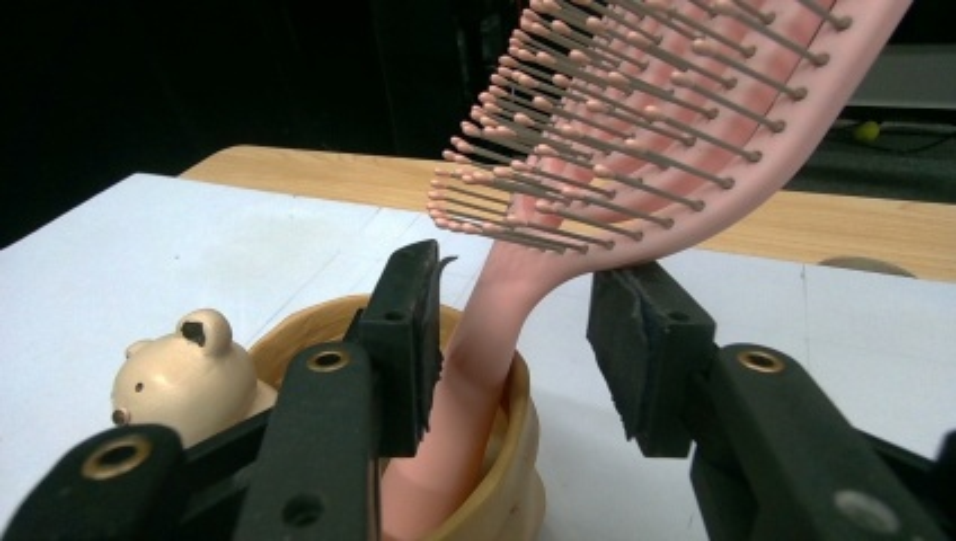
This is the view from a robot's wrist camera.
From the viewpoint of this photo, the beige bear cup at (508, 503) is 10.0 cm away.
